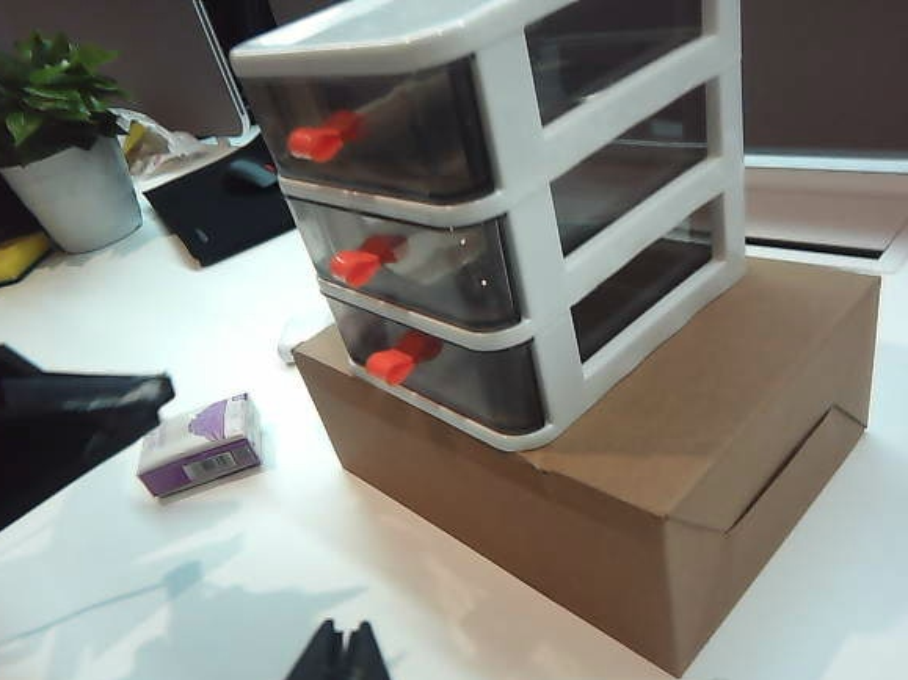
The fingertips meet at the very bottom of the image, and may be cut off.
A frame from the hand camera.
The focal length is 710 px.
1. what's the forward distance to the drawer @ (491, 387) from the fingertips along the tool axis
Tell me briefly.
Estimated 17.5 centimeters.
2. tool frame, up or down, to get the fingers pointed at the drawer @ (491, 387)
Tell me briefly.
It's down.
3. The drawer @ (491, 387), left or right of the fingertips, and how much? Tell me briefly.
It comes to 3.5 centimeters to the right.
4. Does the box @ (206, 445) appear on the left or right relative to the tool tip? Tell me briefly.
Looks like left.
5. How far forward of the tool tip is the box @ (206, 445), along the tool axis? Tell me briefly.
Still 30.3 centimeters.
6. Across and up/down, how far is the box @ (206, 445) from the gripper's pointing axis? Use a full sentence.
Move the gripper 13.2 centimeters to the left and 19.8 centimeters down.
